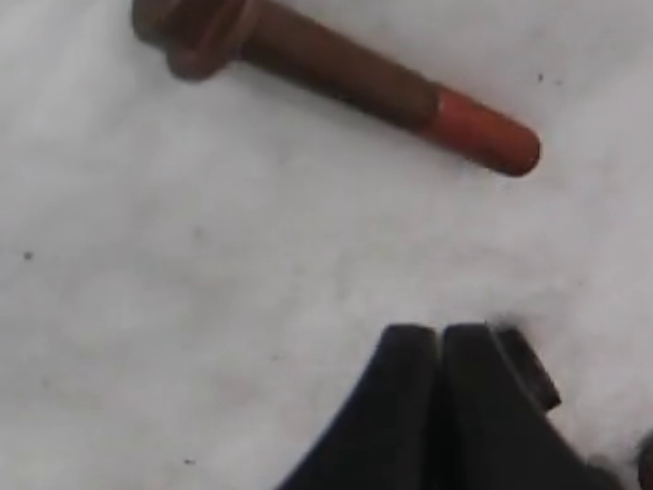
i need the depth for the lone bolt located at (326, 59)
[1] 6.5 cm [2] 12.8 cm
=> [2]
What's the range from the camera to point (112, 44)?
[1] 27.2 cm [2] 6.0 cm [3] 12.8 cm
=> [3]
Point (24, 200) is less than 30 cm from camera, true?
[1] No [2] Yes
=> [2]
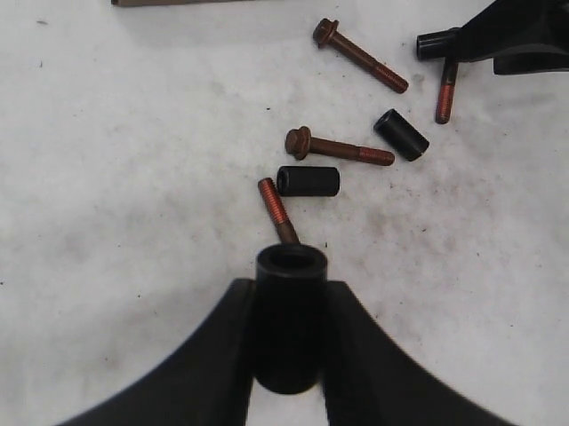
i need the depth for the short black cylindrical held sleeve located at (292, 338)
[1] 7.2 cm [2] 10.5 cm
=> [2]
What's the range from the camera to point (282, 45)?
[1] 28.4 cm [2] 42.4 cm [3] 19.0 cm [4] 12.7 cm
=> [1]
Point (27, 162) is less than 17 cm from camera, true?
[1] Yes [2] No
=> [2]
